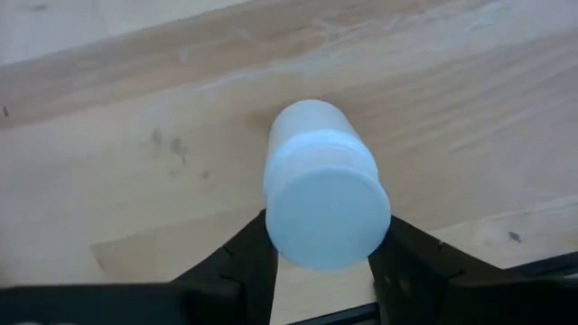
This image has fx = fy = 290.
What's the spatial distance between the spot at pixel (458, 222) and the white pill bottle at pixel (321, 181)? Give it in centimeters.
Around 13.7cm, point to point.
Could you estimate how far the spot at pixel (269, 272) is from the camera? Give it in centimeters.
It's about 8.4cm away.
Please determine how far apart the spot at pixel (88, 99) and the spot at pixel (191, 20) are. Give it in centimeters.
About 6.2cm.
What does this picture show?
It shows a white cylindrical container between the black fingers of a gripper, seen from above against a light wooden surface.
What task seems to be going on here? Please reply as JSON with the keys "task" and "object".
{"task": "gripping or handling an object over a wooden surface", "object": "white cylindrical container"}
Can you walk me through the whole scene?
A white, rounded container with a flat, pale end facing the camera sits between the dark fingers of a gripper. Behind it is a light wooden surface with visible grain, a few dark marks and some whitish smudges. Black parts of the gripper fill the lower corners of the view.
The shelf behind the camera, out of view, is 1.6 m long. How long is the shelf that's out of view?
The shelf is 1.6 m long.
